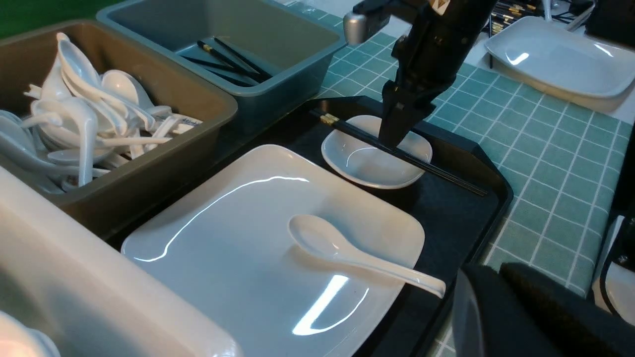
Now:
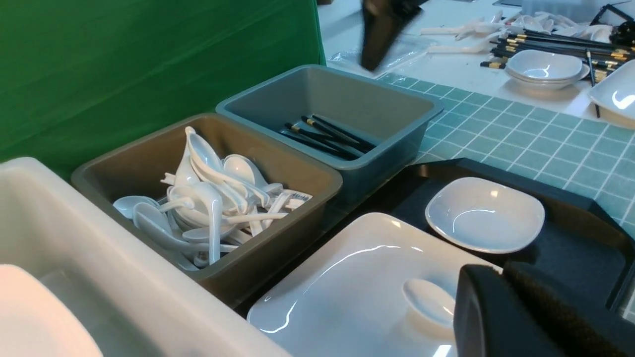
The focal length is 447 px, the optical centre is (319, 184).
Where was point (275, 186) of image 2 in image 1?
[162, 109]
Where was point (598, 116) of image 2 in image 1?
[491, 66]
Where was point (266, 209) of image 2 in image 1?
[150, 133]
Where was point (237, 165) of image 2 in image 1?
[119, 82]
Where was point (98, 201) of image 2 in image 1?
out of view
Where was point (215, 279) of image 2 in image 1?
[82, 204]
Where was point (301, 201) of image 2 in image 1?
[191, 127]
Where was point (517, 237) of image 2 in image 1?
[405, 175]
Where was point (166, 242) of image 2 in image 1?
[26, 162]
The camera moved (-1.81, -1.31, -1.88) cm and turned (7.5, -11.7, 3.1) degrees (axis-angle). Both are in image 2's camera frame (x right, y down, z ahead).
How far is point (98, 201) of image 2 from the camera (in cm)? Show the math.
In image 1: out of view, so can't triangulate
Depth ≈ 54.2 cm
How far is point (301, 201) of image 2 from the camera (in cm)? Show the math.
In image 1: (191, 127)
Lens distortion: small
Corrected for the turn = (191, 127) rotated by (-7.5, 11.7, -3.1) degrees = (285, 191)
Shift in x = 285 − 301 = -16 px
Pixels from centre = 285 − 319 = -34 px
Depth = (focal length × move right − pixels from centre × move ahead) / shift = (447 × (-1.81) − (-34) × (-1.88)) / (-16) = (-809.07 − 63.92) / (-16) = -872.99 / (-16) = 54.6 cm
